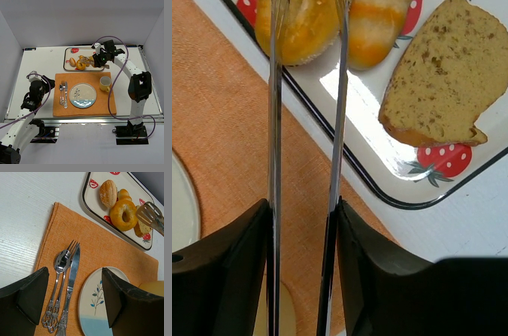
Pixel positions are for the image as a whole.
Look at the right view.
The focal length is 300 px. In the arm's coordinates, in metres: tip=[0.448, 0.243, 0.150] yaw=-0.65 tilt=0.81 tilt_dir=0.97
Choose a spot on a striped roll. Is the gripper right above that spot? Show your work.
Striped roll: at (376, 25)
Going straight down, the gripper lands at: (316, 181)
Gap right in the image ≈ 0.048 m
Gap up in the image ≈ 0.126 m
Image right, in the arm's axes = (cos(yaw), sin(yaw)) = (cos(-0.65), sin(-0.65)) = (0.796, -0.605)
Image up, in the arm's axes = (-sin(yaw), cos(yaw)) = (0.605, 0.796)
Move = gap right * image right + gap up * image up = 0.048 * (0.796, -0.605) + 0.126 * (0.605, 0.796) = (0.114, 0.071) m
New position = tip + move = (0.448, 0.243) + (0.114, 0.071) = (0.562, 0.314) m
Distance to move = sqrt(0.114^2 + 0.071^2) = 0.134 m
Lined up (within 0.02 m)? 0.134 >= 0.02, so no
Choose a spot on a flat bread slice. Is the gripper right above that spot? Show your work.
Flat bread slice: at (449, 70)
Going straight down, the gripper lands at: (316, 181)
Gap right in the image ≈ 0.109 m
Gap up in the image ≈ 0.093 m
Image right, in the arm's axes = (cos(yaw), sin(yaw)) = (cos(-0.65), sin(-0.65)) = (0.796, -0.605)
Image up, in the arm's axes = (-sin(yaw), cos(yaw)) = (0.605, 0.796)
Move = gap right * image right + gap up * image up = 0.109 * (0.796, -0.605) + 0.093 * (0.605, 0.796) = (0.143, 0.008) m
New position = tip + move = (0.448, 0.243) + (0.143, 0.008) = (0.591, 0.251) m
Distance to move = sqrt(0.143^2 + 0.008^2) = 0.143 m
Lined up (within 0.02 m)? 0.143 >= 0.02, so no
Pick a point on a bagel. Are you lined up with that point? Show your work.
Bagel: at (308, 22)
Going straight down, the gripper lands at: (316, 181)
Gap right in the image ≈ -0.004 m
Gap up in the image ≈ 0.119 m
Image right, in the arm's axes = (cos(yaw), sin(yaw)) = (cos(-0.65), sin(-0.65)) = (0.796, -0.605)
Image up, in the arm's axes = (-sin(yaw), cos(yaw)) = (0.605, 0.796)
Move = gap right * image right + gap up * image up = -0.004 * (0.796, -0.605) + 0.119 * (0.605, 0.796) = (0.069, 0.097) m
New position = tip + move = (0.448, 0.243) + (0.069, 0.097) = (0.517, 0.340) m
Distance to move = sqrt(0.069^2 + 0.097^2) = 0.119 m
Lined up (within 0.02 m)? 0.119 >= 0.02, so no
